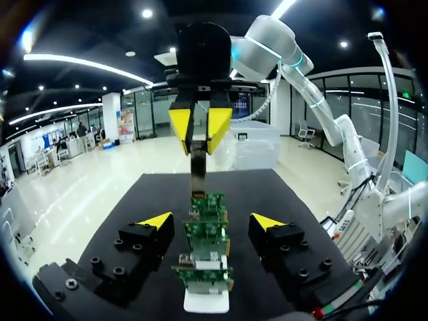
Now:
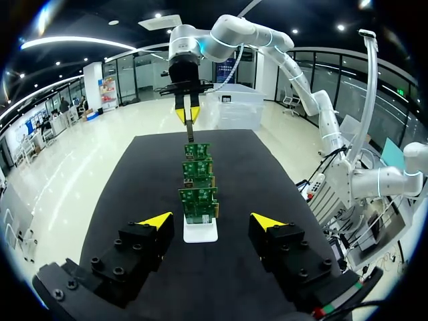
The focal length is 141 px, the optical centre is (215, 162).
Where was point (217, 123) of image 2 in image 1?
[233, 162]
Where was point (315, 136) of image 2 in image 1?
[333, 167]
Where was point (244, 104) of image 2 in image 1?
[260, 141]
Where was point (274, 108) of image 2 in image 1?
[290, 142]
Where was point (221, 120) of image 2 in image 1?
[237, 159]
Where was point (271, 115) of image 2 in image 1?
[288, 150]
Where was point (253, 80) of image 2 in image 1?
[268, 116]
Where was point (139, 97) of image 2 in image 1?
[156, 133]
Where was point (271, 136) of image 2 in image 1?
[289, 173]
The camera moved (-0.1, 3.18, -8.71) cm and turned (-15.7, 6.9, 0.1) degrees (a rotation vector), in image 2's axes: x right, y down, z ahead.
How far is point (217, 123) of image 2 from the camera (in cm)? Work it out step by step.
Same point in image 1: (233, 162)
Lens distortion: small
With the camera's turn undone = (233, 162) rotated by (15.7, -6.9, -0.1) degrees = (216, 122)
Parallax in x = 216 - 217 = -1 px, too small to triangulate
Depth by eye ≈ 252.4 cm
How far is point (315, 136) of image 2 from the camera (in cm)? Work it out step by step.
Same point in image 1: (333, 167)
Lens distortion: too large to triangulate
Depth by eye ≈ 290.9 cm
